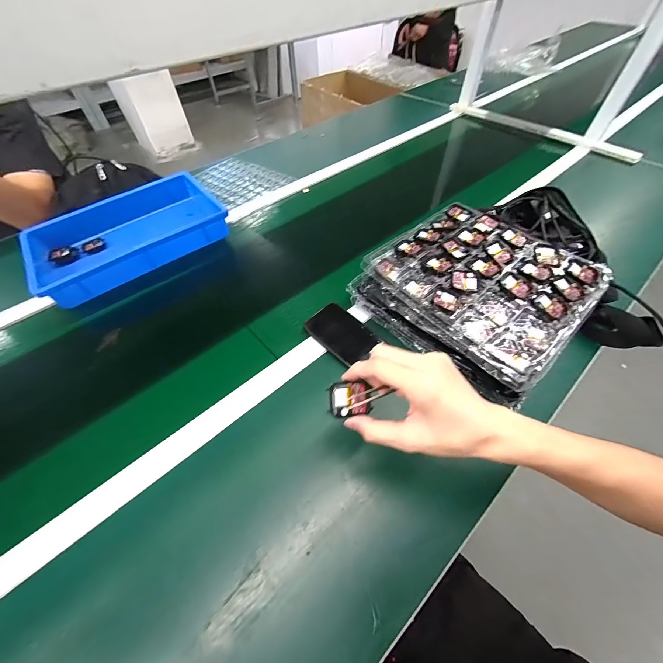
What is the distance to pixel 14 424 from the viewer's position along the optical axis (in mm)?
763

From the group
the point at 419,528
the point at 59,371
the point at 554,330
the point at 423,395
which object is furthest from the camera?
the point at 59,371

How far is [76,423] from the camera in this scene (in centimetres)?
88.9

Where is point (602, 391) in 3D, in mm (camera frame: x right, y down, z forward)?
(485, 108, 520)

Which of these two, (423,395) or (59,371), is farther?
(59,371)

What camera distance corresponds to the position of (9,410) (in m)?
0.750

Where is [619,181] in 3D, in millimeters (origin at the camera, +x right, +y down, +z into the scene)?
(857, -445, 866)

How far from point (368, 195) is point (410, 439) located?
1.301m

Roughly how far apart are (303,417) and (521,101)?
1.957 meters

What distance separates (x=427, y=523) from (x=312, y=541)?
0.198m

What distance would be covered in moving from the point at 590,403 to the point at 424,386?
0.506 m

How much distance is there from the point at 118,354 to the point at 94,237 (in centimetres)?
49.6

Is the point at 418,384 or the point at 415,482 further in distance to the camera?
the point at 415,482

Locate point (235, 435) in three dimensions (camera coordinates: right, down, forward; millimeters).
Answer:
(-139, 152, 423)

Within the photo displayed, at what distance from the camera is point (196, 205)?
2.470 feet

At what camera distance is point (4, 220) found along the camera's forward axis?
62.4cm

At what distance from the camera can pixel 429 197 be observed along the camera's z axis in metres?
1.326

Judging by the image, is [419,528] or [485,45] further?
[485,45]

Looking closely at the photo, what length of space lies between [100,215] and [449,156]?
4.077ft

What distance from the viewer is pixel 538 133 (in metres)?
0.942

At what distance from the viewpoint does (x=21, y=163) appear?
2.201 feet

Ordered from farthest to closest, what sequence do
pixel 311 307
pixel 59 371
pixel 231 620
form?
pixel 59 371, pixel 311 307, pixel 231 620

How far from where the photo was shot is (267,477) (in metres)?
0.425
